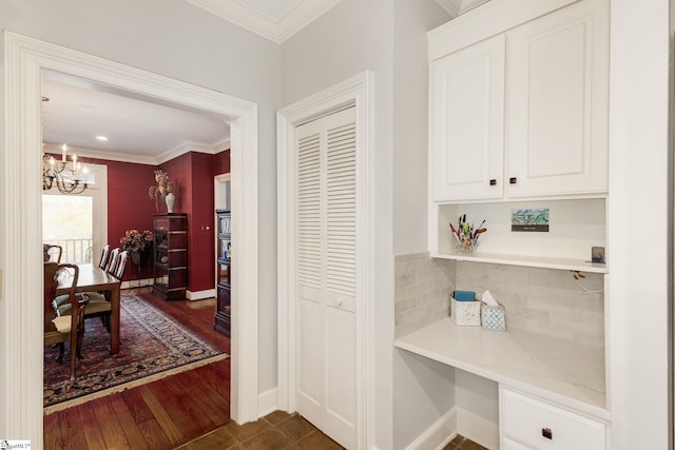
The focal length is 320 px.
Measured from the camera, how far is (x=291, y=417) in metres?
2.21

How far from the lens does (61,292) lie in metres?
2.83

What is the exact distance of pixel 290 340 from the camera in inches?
89.8

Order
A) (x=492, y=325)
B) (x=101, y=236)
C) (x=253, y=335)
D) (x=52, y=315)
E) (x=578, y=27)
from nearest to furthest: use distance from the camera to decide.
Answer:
(x=578, y=27), (x=492, y=325), (x=253, y=335), (x=52, y=315), (x=101, y=236)

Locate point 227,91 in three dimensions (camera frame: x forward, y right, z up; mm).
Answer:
(2068, -714, 868)

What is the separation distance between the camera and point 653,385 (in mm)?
996

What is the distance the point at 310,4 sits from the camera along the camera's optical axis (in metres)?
2.02

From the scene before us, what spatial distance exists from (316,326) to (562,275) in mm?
1452

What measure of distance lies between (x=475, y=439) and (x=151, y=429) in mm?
2099

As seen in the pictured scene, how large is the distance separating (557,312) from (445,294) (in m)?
0.59

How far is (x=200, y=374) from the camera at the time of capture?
2891 millimetres

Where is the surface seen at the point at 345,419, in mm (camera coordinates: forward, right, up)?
(1918, 48, -1172)

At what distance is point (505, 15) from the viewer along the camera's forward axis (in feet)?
5.09

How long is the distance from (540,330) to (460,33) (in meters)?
1.68

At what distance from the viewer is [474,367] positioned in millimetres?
1409

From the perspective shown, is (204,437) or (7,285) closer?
(7,285)

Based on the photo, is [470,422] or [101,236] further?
[101,236]

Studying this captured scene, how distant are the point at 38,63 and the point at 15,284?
3.27 feet

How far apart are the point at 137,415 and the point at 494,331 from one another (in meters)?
2.47

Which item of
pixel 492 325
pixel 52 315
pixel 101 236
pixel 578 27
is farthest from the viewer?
pixel 101 236

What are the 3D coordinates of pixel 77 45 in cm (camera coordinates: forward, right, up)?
(155, -127, 87)

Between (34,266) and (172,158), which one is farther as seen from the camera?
(172,158)

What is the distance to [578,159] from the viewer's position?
135 cm
